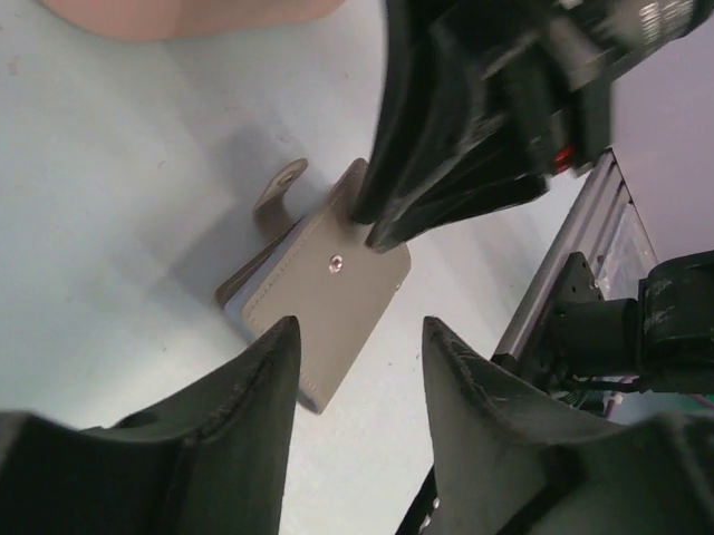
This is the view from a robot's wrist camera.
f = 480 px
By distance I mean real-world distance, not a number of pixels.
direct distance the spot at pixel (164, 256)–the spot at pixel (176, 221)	17 millimetres.
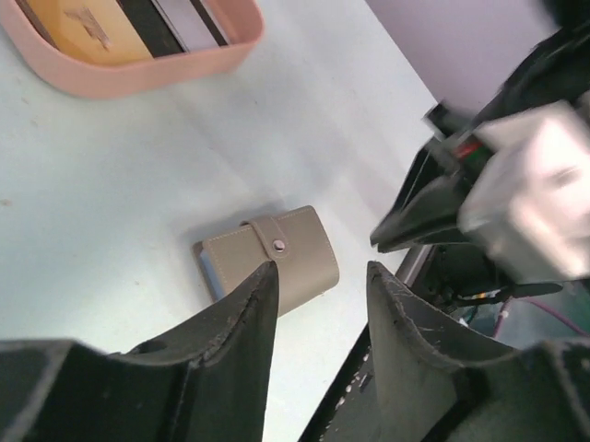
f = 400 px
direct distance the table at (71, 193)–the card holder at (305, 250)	165 millimetres.
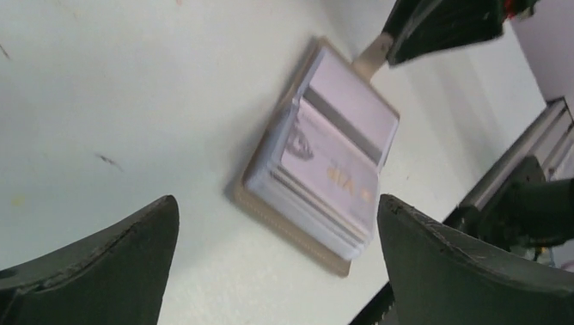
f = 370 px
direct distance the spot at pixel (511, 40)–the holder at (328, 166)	460 millimetres.
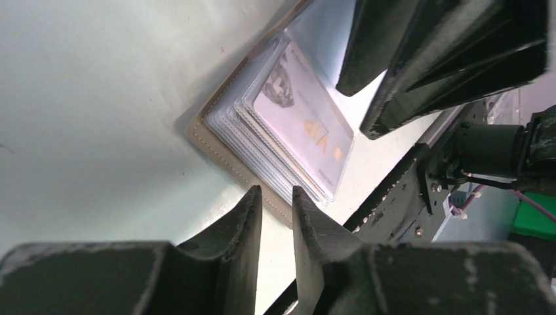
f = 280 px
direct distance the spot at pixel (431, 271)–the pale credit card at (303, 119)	138 millimetres.
